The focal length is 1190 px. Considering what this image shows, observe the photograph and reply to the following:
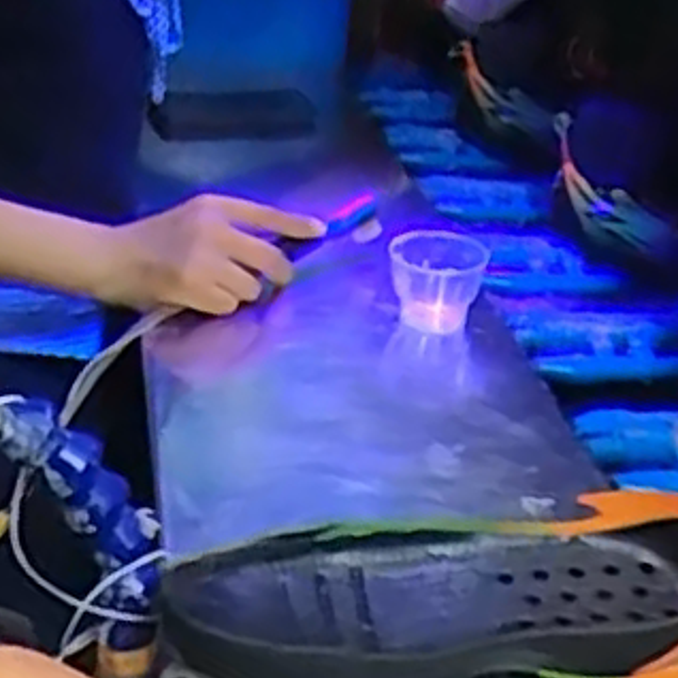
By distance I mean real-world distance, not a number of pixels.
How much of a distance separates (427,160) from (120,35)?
44.5 cm

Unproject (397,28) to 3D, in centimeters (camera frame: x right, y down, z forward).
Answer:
(6.5, -34.9, 132.4)

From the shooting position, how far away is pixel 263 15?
1142mm

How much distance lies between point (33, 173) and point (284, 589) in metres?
0.396

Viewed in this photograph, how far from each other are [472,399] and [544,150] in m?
0.482

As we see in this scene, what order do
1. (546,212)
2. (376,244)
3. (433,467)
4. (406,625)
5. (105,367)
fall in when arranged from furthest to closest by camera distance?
1. (546,212)
2. (376,244)
3. (105,367)
4. (433,467)
5. (406,625)

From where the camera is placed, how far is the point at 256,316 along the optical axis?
0.786 meters

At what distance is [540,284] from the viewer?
974mm

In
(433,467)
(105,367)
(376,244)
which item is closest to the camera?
(433,467)

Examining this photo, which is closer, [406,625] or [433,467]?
[406,625]

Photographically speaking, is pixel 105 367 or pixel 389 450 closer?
pixel 389 450

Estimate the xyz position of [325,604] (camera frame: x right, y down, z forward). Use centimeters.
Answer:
(-0.6, 11.5, 52.9)

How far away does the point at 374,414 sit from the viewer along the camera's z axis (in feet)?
2.314

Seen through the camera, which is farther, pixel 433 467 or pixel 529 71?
pixel 529 71

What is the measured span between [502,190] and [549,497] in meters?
0.543

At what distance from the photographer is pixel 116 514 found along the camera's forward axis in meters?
0.483

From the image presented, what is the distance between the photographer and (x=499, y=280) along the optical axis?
96.5 cm

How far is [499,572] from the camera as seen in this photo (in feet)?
1.775

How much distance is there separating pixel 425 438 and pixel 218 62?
1.828ft

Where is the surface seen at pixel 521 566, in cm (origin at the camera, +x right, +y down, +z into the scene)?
(8.3, 10.4, 54.5)

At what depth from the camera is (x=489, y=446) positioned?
66.9 centimetres

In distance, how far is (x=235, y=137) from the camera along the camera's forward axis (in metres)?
1.124
